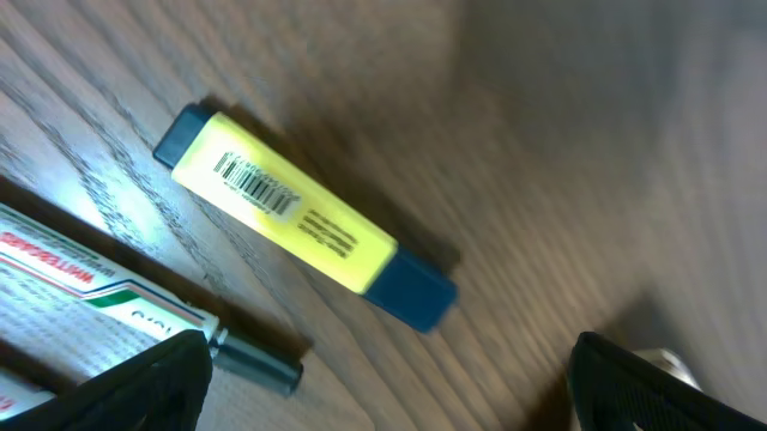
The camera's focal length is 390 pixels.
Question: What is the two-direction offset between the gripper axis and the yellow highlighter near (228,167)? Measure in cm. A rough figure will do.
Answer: 5 cm left, 3 cm up

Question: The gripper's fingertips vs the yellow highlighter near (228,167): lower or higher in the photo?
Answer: lower

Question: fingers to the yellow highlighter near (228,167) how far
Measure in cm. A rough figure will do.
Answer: 7 cm

